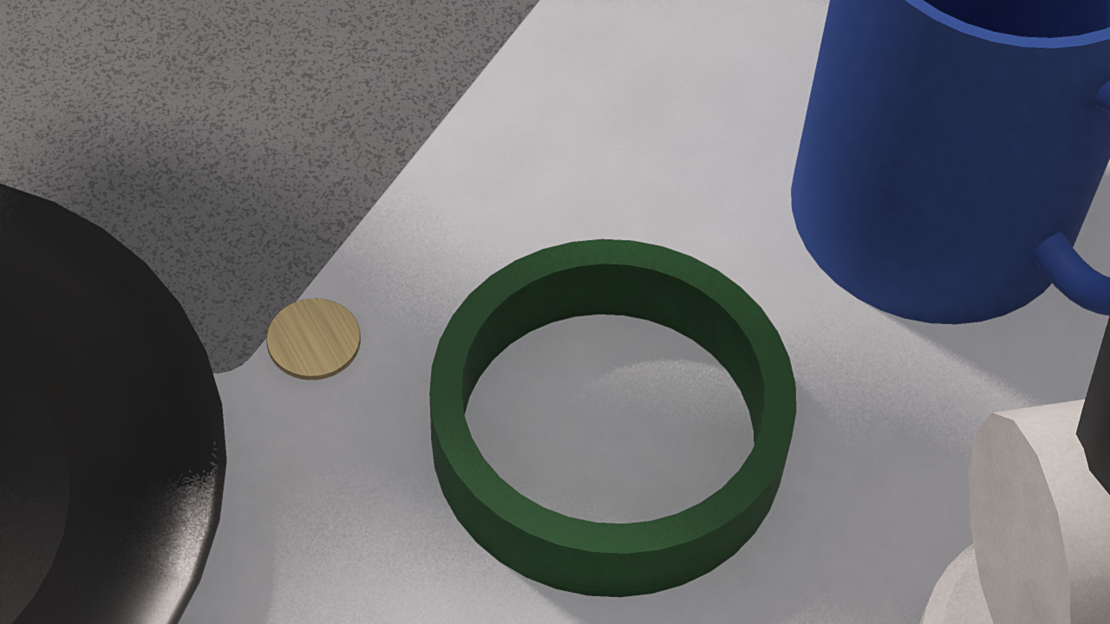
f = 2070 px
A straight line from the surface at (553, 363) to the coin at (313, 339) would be 6.4 centimetres long.
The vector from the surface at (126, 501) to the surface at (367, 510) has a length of 6.0 centimetres.
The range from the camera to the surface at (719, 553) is 51.1 centimetres.
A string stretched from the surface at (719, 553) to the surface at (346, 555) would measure 9.3 centimetres.
